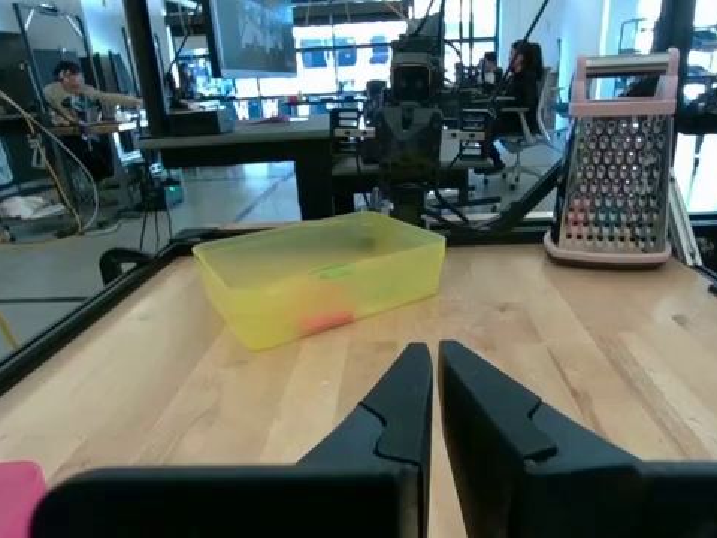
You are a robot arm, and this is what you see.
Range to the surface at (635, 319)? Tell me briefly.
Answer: From the viewpoint of this photo, the surface at (635, 319) is 19 inches away.
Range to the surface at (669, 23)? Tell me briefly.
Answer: From the viewpoint of this photo, the surface at (669, 23) is 23 inches away.
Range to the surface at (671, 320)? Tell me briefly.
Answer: From the viewpoint of this photo, the surface at (671, 320) is 19 inches away.
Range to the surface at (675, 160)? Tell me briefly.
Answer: From the viewpoint of this photo, the surface at (675, 160) is 24 inches away.
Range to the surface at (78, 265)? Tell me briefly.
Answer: From the viewpoint of this photo, the surface at (78, 265) is 137 inches away.
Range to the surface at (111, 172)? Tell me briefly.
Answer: From the viewpoint of this photo, the surface at (111, 172) is 172 inches away.
